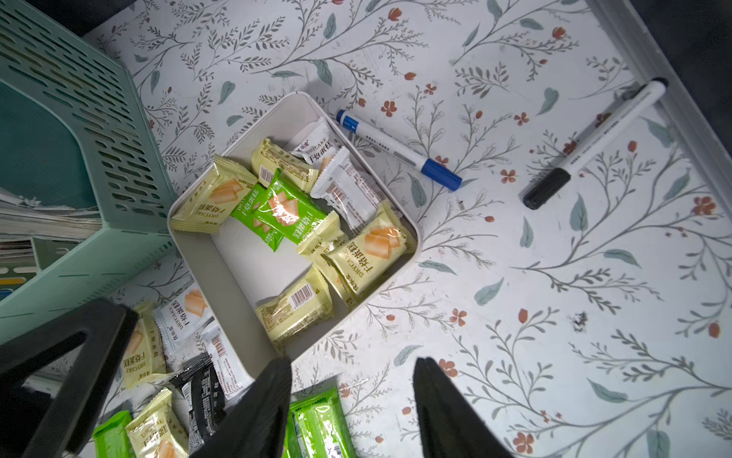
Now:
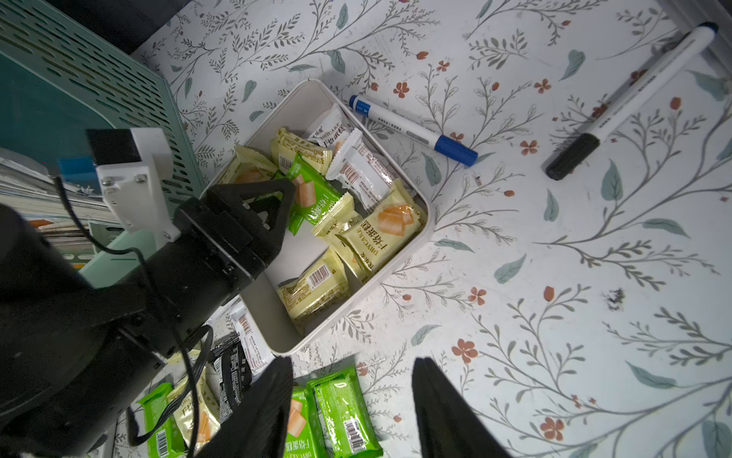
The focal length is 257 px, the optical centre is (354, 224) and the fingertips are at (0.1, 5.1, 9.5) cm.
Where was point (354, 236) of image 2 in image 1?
[339, 257]
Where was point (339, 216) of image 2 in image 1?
[324, 235]
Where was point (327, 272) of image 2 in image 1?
[310, 292]
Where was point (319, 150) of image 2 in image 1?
[304, 168]
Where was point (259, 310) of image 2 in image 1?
[234, 330]
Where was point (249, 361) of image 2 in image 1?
[223, 385]
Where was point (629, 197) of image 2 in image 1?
[593, 229]
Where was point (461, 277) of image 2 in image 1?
[444, 298]
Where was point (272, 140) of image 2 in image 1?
[253, 150]
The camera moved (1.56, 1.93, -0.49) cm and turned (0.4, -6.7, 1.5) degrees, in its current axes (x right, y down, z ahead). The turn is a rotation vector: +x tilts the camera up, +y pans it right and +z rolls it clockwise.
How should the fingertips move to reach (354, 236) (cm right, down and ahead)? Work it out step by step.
Match in image 1: (339, 257)
Lens distortion: small
With the camera's turn undone = (339, 257) rotated by (-0.4, 6.7, -1.5) degrees = (370, 259)
Disparity in y = 259 − 236 = 23 px
Pixels from centre = 259 − 224 = 35 px
Depth = (focal length × move down − pixels from centre × move ahead) ÷ disparity = (257 × 1.93 − 35 × (-0.49)) ÷ 23 = (496.01 − (-17.15)) ÷ 23 = 513.16 ÷ 23 = 22.3 cm
Right of the camera = (x − centre x) × depth ÷ focal length = (354 − 354) × 22.3 ÷ 257 = 0.0 cm
Down from the camera = (y − centre y) × depth ÷ focal length = (236 − 224) × 22.3 ÷ 257 = 1.0 cm
Offset = (right, down, depth) − fingertips = (0.0, 1.0, 22.3) − (0.1, 5.1, 9.5) = (-0.1, -4.1, 12.8) cm
Between the fingers? no
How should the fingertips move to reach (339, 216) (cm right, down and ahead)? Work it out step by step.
Match in image 1: (324, 235)
Lens distortion: small, but non-square pixels can throw off triangulation
Depth ≈ 26.5 cm
Right of the camera = (x − centre x) × depth ÷ focal length = (339 − 354) × 26.5 ÷ 257 = -1.5 cm
Down from the camera = (y − centre y) × depth ÷ focal length = (216 − 224) × 26.5 ÷ 257 = -0.8 cm
Offset = (right, down, depth) − fingertips = (-1.5, -0.8, 26.5) − (0.1, 5.1, 9.5) = (-1.6, -5.9, 17.0) cm
Between the fingers? no
